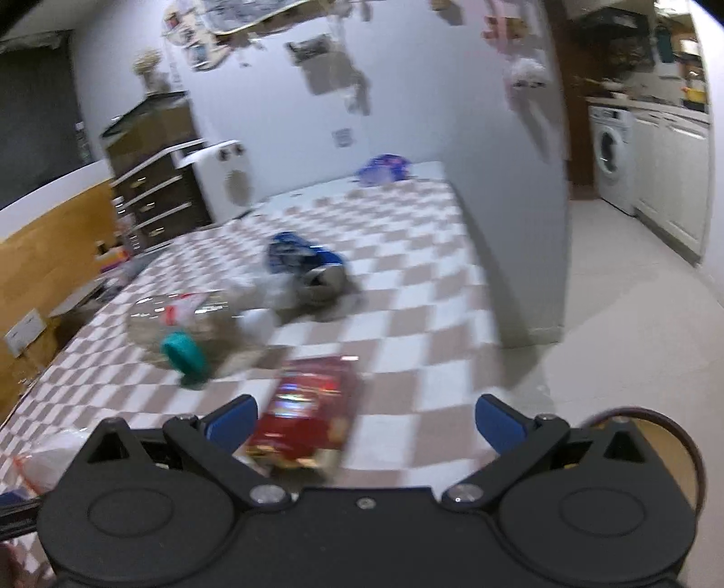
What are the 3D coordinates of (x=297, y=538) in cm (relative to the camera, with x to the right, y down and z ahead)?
(-1.2, 3.6, 4.4)

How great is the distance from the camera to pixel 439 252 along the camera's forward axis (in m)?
0.380

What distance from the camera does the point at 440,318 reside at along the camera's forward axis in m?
0.282

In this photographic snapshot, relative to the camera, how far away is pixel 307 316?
0.340 meters

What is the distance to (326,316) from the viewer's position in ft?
1.093

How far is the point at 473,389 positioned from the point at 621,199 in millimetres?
2796

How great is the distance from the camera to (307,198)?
0.859 m

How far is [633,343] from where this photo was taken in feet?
3.491

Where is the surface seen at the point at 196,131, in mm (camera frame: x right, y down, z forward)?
(-600, -630, 932)

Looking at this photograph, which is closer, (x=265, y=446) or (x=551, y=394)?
(x=265, y=446)

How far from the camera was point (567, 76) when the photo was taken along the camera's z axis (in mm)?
2049

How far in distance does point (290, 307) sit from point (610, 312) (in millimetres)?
1476

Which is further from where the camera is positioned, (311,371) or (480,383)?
(311,371)

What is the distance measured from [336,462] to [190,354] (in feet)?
0.581

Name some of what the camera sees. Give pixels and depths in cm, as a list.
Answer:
- bottle [189, 321]: 28.4 cm
- washing machine [611, 154]: 192.7 cm
- red packet [312, 407]: 19.6 cm

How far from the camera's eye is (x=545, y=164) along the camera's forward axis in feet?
2.833

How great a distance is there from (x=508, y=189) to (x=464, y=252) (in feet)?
2.432

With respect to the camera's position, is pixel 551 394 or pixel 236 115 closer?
pixel 236 115
